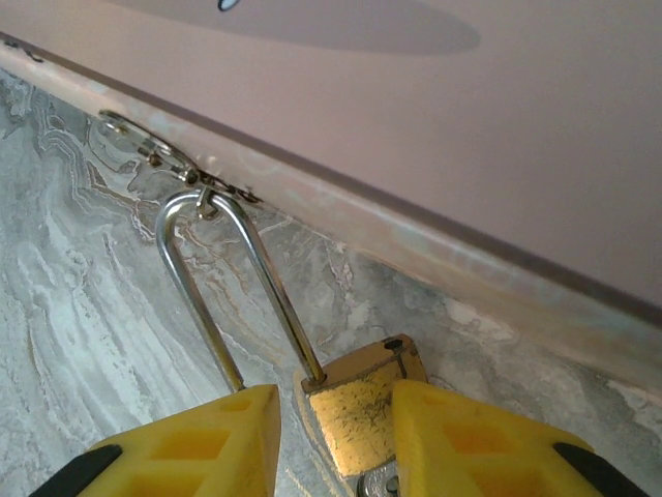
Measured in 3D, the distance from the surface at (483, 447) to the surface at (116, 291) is 6.0in.
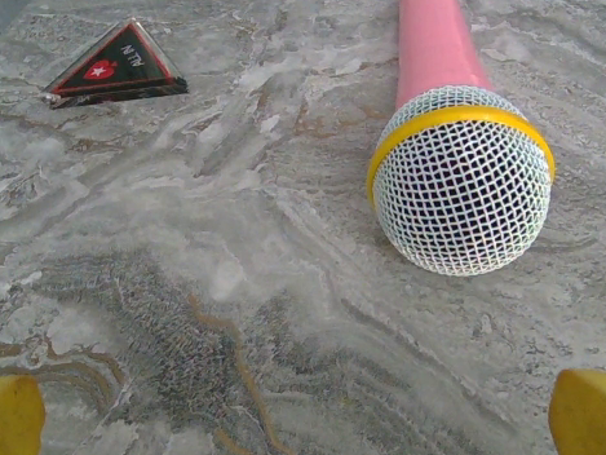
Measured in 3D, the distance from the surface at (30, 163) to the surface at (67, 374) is 4.1in.
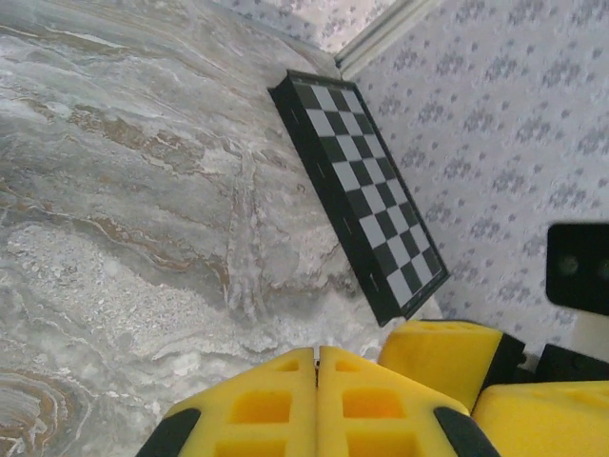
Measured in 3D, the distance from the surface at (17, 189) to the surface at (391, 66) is 26.0in.
